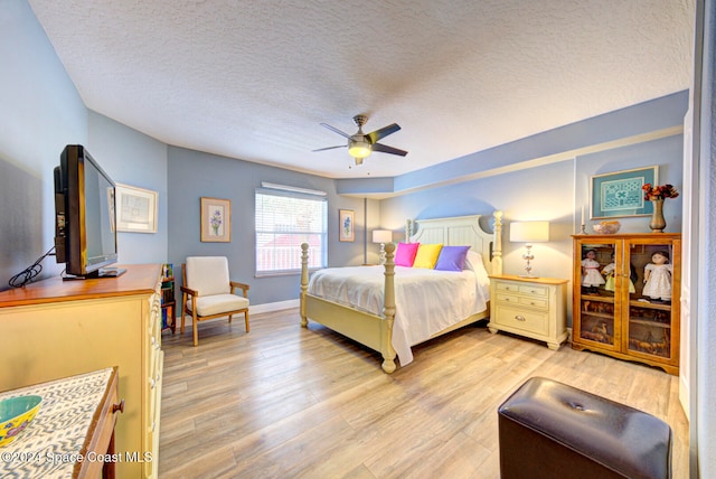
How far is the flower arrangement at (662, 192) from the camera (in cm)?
237.9
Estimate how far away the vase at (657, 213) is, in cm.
242.2
